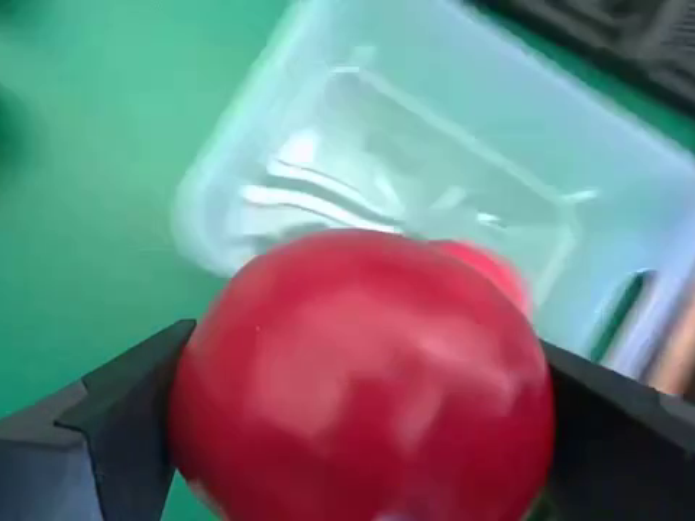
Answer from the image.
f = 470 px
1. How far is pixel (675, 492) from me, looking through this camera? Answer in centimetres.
6.6
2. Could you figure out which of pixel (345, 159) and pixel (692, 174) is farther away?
pixel (345, 159)
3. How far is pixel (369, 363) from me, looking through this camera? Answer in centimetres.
6.8
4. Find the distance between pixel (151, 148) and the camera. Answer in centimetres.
24.8
